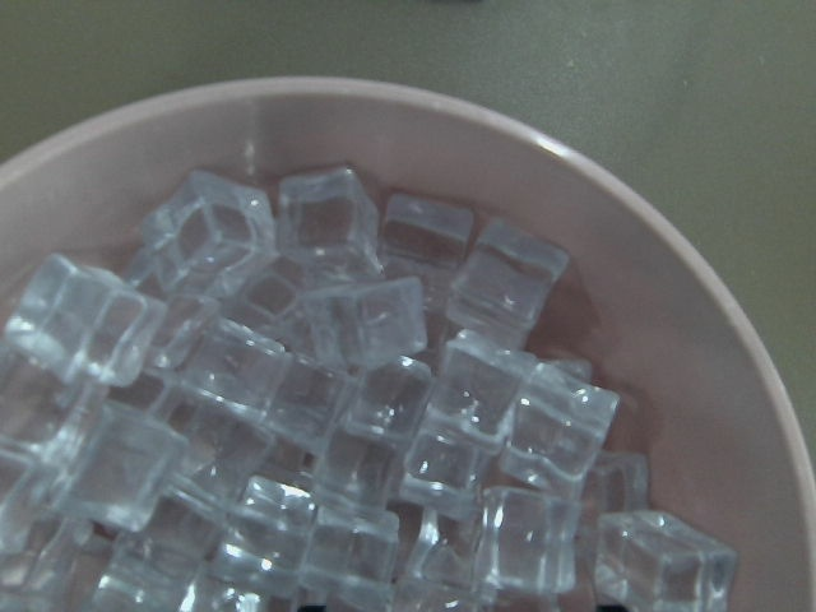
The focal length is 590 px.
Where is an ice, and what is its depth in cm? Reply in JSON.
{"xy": [80, 321], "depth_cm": 13.2}
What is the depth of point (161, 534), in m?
0.15
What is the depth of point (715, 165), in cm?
22.9
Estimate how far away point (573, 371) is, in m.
0.15
